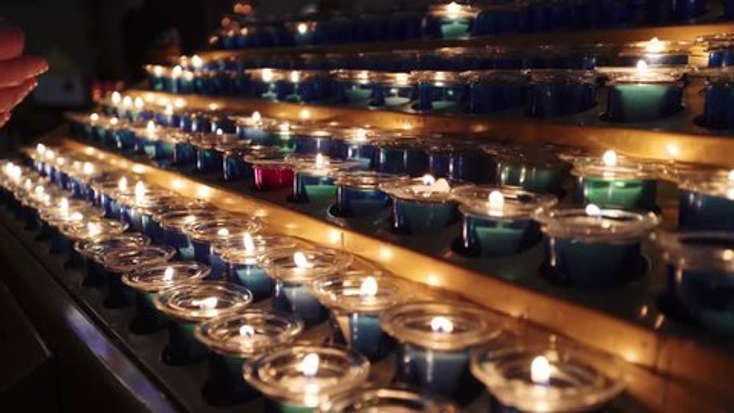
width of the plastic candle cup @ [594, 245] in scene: 50 mm
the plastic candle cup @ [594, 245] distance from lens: 585 mm
